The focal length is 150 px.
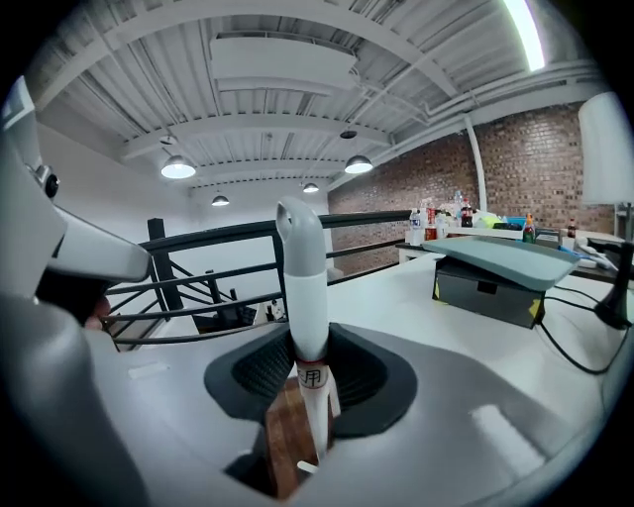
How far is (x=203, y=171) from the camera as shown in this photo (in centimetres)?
322.4

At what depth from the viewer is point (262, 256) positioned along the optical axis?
500.0cm

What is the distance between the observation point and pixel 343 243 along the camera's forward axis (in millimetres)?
5625

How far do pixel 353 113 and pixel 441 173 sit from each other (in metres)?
1.99

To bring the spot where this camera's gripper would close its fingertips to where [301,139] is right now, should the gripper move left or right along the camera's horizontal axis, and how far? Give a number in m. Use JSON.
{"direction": "left", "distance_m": 0.289}

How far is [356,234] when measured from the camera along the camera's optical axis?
188.28 inches

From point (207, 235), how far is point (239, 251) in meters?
4.57

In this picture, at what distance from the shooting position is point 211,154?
277.9 centimetres

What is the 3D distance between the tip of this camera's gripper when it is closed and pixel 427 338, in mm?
195

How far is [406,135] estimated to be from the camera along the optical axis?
254.3cm

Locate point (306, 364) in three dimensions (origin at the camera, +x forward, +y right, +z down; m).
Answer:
(0.088, -0.005, 0.079)

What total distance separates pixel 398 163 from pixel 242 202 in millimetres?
5084

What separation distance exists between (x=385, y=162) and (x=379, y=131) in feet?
2.64

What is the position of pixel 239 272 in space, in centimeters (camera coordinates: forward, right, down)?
(71.2, -38.5, 11.6)

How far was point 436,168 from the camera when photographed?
7.077 feet

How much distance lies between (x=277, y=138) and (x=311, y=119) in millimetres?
962

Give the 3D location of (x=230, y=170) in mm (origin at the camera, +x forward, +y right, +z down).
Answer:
(3465, -2287, -2163)

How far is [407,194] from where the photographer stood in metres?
2.91

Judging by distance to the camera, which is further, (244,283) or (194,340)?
(244,283)

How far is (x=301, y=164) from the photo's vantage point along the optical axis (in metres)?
4.08

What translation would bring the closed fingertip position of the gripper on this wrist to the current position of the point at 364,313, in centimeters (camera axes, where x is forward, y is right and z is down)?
(15.0, 9.9, 6.4)

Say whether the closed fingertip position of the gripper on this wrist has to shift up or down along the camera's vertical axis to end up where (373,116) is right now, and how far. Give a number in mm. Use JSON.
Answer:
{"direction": "up", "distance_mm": 2687}

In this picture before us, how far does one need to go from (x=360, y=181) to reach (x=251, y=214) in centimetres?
394.8

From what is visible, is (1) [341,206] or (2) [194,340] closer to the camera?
(2) [194,340]

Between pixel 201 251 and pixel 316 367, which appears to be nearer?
pixel 316 367

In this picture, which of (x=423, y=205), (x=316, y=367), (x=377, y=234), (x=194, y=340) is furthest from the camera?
(x=377, y=234)

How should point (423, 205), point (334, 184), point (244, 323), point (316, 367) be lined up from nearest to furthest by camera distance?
point (316, 367), point (423, 205), point (244, 323), point (334, 184)
